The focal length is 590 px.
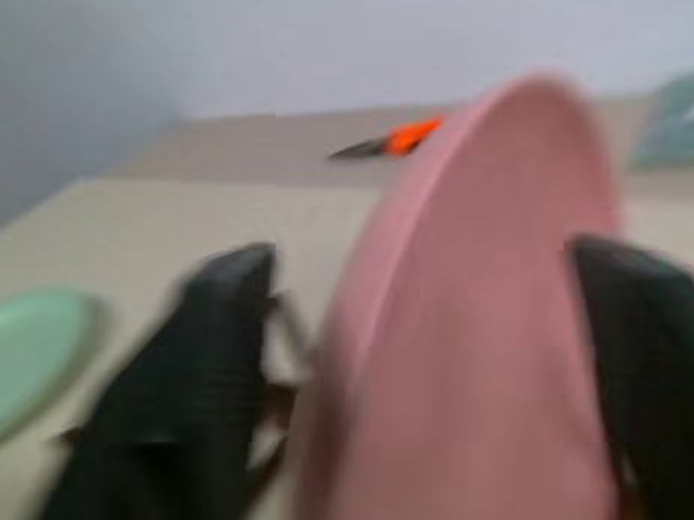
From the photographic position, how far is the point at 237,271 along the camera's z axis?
8.3 centimetres

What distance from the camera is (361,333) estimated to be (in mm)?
81

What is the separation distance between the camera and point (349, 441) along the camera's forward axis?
0.08m

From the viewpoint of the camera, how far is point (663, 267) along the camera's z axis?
7.8 centimetres

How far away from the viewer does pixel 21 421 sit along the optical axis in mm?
441

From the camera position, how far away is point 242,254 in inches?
3.61

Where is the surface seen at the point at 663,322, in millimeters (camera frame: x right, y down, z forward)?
(38, 8, 71)

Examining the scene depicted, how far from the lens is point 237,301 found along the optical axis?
0.256 feet

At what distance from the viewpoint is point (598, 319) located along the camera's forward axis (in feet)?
0.29

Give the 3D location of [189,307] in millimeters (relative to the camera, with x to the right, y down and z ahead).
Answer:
(-20, 6, 75)

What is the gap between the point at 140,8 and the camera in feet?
2.76

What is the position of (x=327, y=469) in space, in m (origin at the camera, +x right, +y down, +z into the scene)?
(-0.003, 0.029, 0.083)
